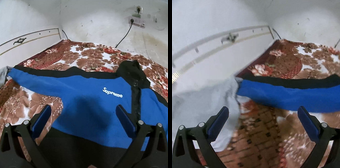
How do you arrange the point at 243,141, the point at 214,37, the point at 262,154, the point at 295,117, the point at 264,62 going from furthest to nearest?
the point at 264,62, the point at 214,37, the point at 295,117, the point at 243,141, the point at 262,154

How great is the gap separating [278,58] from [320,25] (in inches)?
25.86

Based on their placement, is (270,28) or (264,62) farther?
(270,28)

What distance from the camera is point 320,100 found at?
23.4 centimetres

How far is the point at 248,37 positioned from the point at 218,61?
1.099 ft

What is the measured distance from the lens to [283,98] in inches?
10.88

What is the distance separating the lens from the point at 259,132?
20.6 centimetres

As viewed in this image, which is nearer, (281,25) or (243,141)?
(243,141)

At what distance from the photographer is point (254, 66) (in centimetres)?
52.9

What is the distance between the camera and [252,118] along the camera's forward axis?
24.3 cm

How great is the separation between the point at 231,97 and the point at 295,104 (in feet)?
0.687

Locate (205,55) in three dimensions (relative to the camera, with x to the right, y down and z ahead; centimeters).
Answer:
(-27.7, -15.5, 38.1)

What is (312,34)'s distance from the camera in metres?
0.643

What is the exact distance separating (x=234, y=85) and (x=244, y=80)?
80 mm

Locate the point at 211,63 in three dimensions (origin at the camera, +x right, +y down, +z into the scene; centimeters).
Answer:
(-24.8, -11.0, 41.3)

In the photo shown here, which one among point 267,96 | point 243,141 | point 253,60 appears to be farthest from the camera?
point 253,60

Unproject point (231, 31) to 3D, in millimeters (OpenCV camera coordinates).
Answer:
(-176, -363, 484)

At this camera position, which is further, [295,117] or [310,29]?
[310,29]

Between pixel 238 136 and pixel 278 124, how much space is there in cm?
11.9

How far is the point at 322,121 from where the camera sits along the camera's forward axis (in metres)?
0.186

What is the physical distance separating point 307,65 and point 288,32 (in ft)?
1.908

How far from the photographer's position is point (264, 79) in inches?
15.35

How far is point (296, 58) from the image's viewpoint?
0.556m
